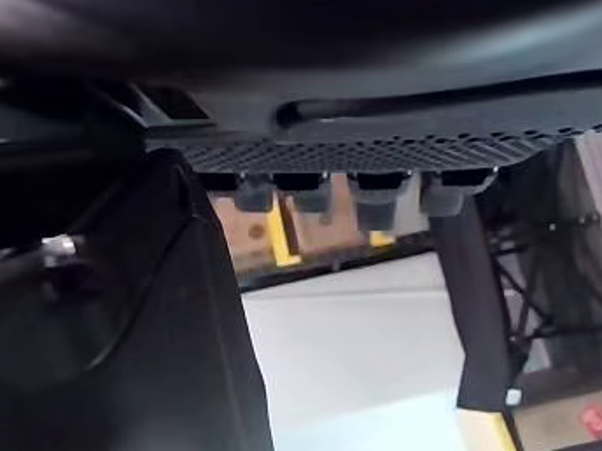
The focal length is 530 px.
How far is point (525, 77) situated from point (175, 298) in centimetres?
4.6

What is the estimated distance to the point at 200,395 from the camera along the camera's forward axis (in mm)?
63

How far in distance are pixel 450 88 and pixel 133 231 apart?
0.037 metres

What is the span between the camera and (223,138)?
73 mm

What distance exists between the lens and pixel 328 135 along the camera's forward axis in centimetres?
7.5

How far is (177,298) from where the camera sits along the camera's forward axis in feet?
0.205

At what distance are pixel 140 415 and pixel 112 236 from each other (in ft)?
0.063

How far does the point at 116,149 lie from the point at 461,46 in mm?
38

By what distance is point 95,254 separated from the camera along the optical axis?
5.1 cm

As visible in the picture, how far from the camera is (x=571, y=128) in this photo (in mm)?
77

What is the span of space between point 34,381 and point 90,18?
33mm

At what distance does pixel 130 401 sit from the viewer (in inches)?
2.11

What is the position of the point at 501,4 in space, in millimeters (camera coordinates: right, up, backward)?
(18, 20, -50)

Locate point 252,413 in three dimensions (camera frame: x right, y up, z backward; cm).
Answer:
(-0.7, -2.9, -7.9)

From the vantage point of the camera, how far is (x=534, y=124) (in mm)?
74

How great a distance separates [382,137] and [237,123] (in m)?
0.022

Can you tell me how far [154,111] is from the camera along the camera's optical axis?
0.064 m

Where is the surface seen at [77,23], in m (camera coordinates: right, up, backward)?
(-0.020, 0.018, -0.048)
